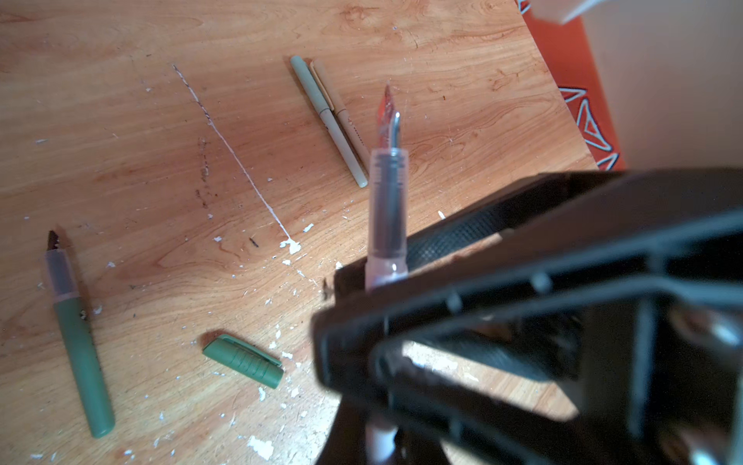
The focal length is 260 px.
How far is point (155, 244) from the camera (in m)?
0.191
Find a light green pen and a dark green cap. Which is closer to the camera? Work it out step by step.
Light green pen: pixel (329, 120), depth ~ 26.1 cm
Dark green cap: pixel (243, 360), depth ~ 18.9 cm
Comparison: 18.9 < 26.1
Closer: dark green cap
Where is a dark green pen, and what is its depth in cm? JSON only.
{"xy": [76, 338], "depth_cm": 15.9}
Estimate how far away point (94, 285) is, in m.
0.173
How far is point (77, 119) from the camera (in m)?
0.188
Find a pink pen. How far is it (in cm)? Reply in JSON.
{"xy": [388, 209], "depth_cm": 7.2}
